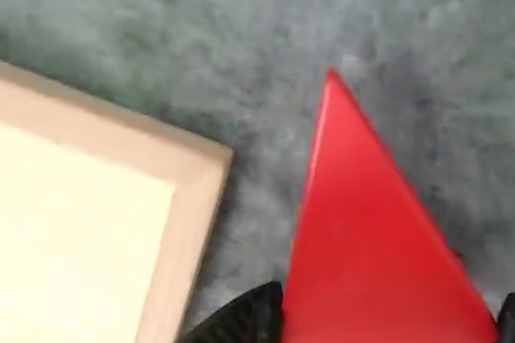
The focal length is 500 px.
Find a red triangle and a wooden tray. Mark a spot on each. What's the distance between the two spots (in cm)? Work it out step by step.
Red triangle: at (384, 308), depth ≈ 10.8 cm
Wooden tray: at (97, 196), depth ≈ 12.2 cm
Offset across the image ≈ 7.3 cm
Depth offset = 12.2 - 10.8 = 1.4 cm
Total distance = √(offset across the image² + depth offset²) = √(7.3² + 1.4²) = 7.4 cm
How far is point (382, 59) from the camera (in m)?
0.11
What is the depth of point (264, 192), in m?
0.12
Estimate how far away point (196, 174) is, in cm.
11.0
